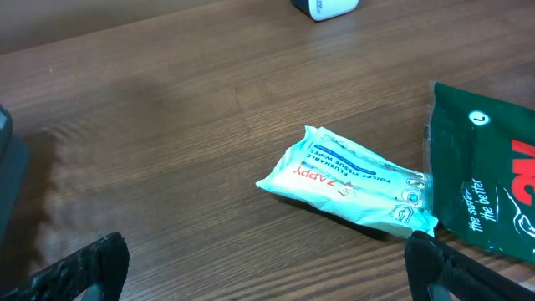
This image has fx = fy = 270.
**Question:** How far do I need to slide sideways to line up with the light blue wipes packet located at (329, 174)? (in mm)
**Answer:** Right by 44 mm

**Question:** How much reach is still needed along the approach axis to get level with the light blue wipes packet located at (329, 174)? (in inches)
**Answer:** 3.8 in

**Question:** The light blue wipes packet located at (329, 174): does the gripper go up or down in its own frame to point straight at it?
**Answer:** Down

